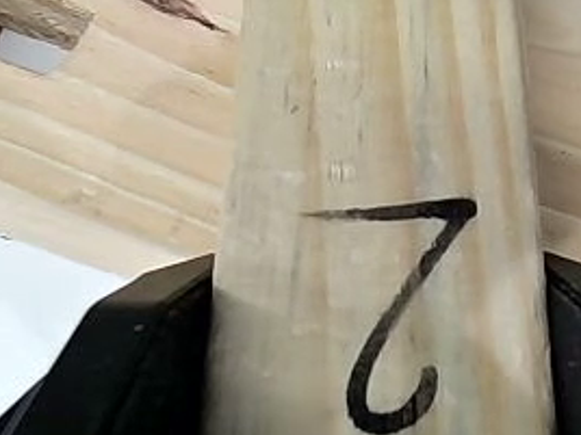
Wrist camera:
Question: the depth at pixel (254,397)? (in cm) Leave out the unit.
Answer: 8

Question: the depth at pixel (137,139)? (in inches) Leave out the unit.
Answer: 5

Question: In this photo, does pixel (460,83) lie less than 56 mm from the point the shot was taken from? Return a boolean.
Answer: False

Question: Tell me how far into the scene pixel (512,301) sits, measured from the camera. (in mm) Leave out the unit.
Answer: 77

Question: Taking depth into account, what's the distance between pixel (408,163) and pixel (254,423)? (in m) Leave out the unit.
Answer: 0.04

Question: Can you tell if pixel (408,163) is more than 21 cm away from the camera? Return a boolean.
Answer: False

